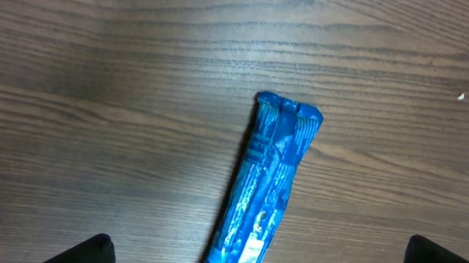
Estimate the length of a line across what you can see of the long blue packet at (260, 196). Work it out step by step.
True size ≈ 5.1 cm
Endpoints: (233, 187), (285, 205)
Apparent size = sqrt((285 - 233)^2 + (205 - 187)^2) = 55 px
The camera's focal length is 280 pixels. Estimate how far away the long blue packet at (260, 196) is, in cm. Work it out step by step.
Depth = focal length * true size / apparent size = 280 * 5.1 / 55 = 26.0 cm
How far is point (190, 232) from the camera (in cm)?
27.2
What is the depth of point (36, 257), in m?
0.246
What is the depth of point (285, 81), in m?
0.247
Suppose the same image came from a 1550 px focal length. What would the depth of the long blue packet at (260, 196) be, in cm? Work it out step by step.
Depth = focal length * true size / apparent size = 1550 * 5.1 / 55 = 143.7 cm
